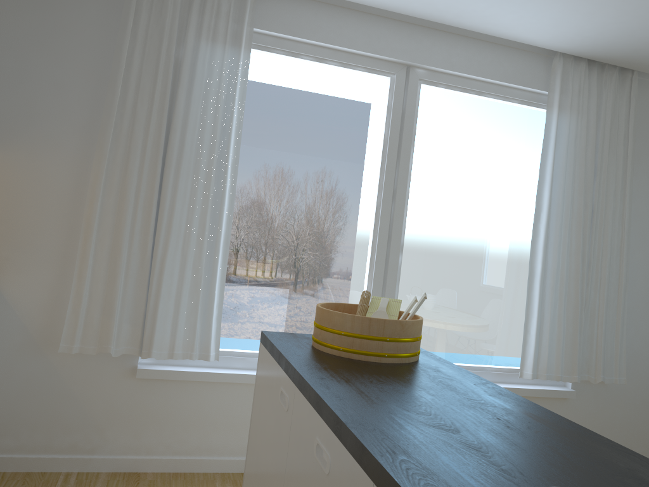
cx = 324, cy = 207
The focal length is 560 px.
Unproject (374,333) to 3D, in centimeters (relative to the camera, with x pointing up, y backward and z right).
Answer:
(-40, -178, 16)

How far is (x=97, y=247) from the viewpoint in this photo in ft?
9.39

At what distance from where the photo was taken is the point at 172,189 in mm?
2944

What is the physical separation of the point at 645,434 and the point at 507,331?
49.3 inches

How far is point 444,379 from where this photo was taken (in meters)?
1.64

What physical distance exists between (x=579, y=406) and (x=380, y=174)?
2035 millimetres

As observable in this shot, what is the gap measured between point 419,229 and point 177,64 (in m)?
1.74

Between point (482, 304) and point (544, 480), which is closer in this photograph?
point (544, 480)

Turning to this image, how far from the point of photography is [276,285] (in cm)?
327

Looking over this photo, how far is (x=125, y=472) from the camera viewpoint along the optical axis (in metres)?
2.92

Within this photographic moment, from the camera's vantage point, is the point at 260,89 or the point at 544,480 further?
the point at 260,89

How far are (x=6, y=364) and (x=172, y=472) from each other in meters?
1.02

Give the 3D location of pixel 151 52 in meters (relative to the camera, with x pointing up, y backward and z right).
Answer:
(0.82, -2.96, -0.92)

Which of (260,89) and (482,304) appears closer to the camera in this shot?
(260,89)

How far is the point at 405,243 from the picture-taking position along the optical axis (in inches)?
138

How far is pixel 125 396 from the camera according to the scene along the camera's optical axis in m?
2.94

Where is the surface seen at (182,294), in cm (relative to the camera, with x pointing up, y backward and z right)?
(-45, -291, -74)

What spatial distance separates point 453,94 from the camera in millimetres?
3613

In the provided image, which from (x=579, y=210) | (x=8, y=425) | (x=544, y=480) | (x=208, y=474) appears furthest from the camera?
(x=579, y=210)

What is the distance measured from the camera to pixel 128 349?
2.86 meters

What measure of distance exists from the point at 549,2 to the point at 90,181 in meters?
2.56

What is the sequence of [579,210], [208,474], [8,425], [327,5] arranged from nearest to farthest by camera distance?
[8,425] → [208,474] → [327,5] → [579,210]

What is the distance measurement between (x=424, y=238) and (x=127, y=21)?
6.95 ft
